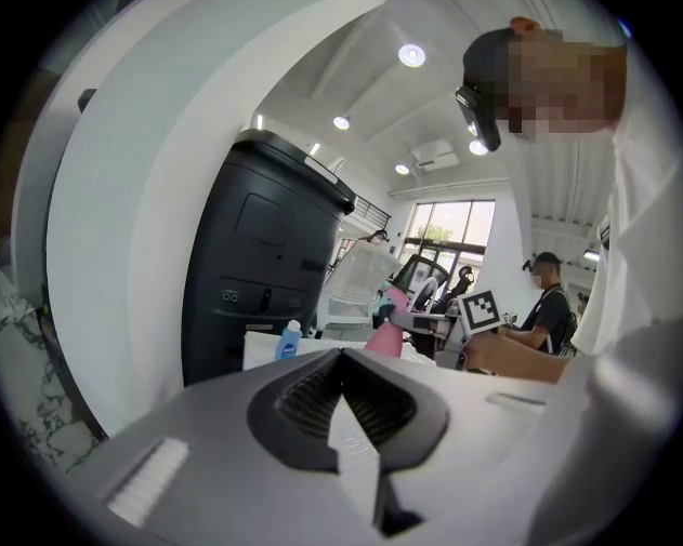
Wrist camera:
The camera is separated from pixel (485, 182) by 3.30 meters.
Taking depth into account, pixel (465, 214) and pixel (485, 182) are 1.26 meters apart.
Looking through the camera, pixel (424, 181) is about 5.13 meters away.
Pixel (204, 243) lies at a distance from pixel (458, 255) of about 5.78 meters.
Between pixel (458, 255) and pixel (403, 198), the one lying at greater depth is pixel (403, 198).
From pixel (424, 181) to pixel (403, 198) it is 1.35 meters.
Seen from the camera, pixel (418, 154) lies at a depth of 4.30 meters.
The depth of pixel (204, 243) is 0.36 meters.
